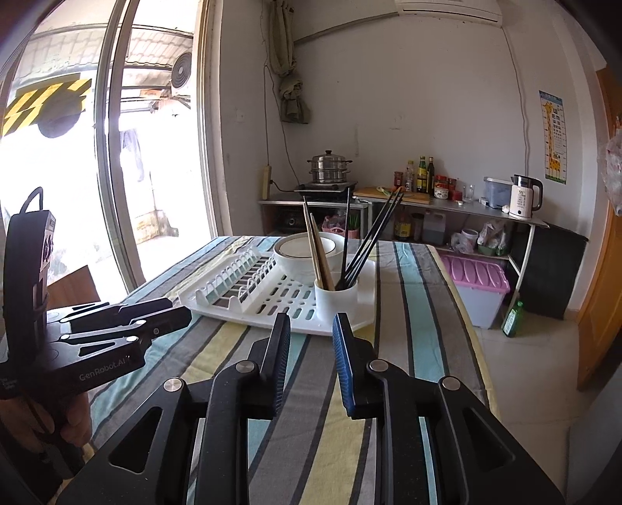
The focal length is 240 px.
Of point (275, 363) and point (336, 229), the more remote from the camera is point (336, 229).
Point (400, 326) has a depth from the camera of 14.1 inches.
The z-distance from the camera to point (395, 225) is 61.4 inches.
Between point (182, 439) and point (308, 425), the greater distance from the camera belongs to point (308, 425).
